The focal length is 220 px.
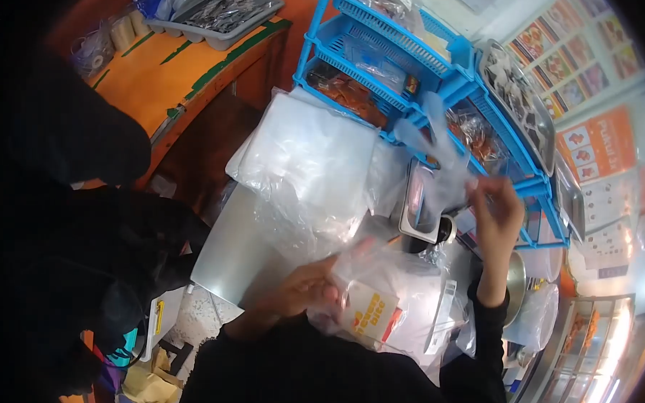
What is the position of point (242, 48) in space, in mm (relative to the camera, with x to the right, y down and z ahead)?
(-240, -449, 505)

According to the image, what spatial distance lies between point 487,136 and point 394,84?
31.0 cm

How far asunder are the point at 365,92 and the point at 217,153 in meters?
0.949

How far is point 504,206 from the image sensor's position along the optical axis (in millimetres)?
163

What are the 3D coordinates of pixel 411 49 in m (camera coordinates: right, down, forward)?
(0.147, -0.264, 0.292)

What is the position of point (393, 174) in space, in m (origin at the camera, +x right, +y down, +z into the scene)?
(0.164, -0.063, 0.495)

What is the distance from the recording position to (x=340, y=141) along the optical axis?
0.474 metres

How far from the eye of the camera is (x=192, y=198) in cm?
107.7

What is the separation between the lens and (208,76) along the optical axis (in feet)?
1.519

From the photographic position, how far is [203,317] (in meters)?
1.024

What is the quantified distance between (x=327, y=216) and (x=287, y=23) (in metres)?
0.648

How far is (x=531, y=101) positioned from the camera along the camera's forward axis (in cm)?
30.0

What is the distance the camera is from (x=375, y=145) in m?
0.499

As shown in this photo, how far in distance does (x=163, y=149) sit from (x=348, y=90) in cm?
52.5

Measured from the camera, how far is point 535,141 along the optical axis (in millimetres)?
307

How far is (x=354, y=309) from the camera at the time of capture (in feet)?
1.154
